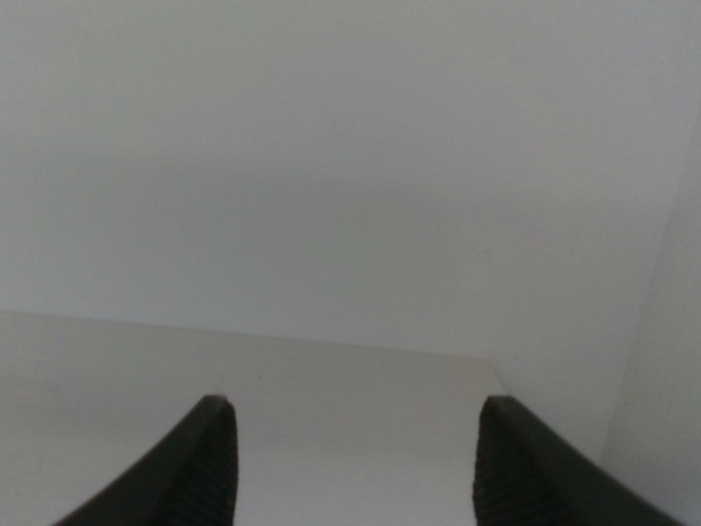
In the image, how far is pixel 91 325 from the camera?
65.2cm

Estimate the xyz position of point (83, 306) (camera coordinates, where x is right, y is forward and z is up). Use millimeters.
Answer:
(-271, 661, -44)

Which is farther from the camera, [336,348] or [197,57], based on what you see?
[336,348]

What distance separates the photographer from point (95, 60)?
583 mm

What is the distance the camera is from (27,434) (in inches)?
18.18

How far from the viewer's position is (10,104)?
59.5cm

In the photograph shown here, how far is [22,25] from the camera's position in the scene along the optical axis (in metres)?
0.57

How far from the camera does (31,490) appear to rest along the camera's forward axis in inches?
15.94

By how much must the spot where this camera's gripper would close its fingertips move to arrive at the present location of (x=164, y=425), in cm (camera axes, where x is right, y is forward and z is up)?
(-14.3, 37.6, -9.1)

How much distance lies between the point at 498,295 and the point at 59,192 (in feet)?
1.44

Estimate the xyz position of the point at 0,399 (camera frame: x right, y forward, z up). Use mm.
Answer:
(-272, 503, -106)

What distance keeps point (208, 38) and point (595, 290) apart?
0.44 m

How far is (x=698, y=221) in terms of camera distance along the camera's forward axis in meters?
0.60

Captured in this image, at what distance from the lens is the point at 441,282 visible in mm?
655

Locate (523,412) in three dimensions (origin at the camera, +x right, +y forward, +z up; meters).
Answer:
(0.028, 0.110, -0.025)

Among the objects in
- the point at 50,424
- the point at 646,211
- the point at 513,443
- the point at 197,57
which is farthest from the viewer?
the point at 646,211

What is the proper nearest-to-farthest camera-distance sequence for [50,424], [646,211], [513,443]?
[513,443] < [50,424] < [646,211]

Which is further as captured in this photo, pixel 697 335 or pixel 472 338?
pixel 472 338

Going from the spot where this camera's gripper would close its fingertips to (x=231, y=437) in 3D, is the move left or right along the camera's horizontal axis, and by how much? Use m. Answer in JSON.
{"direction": "left", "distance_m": 0.021}

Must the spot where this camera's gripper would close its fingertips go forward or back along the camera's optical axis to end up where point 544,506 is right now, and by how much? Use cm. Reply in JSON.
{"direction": "back", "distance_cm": 2.9}

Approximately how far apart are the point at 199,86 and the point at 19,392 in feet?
0.99

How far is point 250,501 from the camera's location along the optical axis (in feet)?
1.38

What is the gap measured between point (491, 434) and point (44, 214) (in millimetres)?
615

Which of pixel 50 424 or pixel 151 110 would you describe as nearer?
pixel 50 424

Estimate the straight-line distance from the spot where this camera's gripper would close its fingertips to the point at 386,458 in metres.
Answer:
0.39

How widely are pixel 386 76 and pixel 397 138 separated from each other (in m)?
0.06

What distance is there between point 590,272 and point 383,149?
0.776 feet
